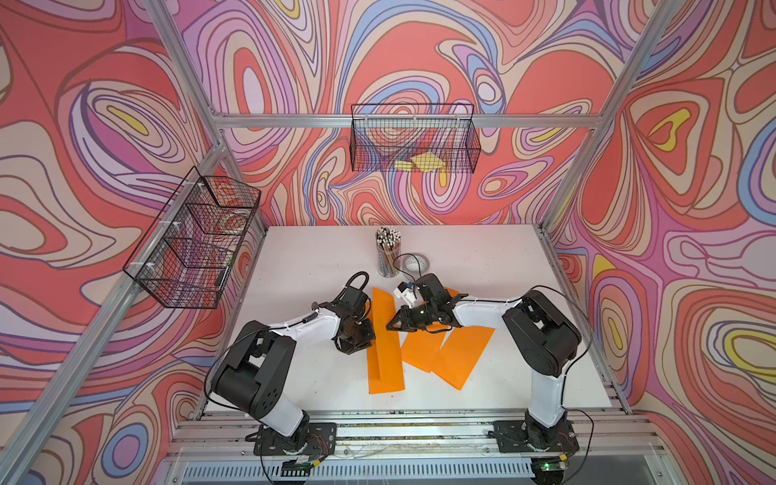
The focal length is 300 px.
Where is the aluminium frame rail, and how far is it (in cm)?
(390, 446), 74.1 cm
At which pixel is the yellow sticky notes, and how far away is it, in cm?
(425, 161), 93.1 cm
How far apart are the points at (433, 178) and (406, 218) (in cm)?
21.8
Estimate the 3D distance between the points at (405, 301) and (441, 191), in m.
0.50
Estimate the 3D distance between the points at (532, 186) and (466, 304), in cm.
69.1
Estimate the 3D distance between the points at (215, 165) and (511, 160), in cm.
96.6
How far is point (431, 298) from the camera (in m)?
0.79
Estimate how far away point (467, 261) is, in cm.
112.1
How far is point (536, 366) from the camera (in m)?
0.53
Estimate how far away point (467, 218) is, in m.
1.25
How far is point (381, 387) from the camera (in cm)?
83.0
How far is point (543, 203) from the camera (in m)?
1.20
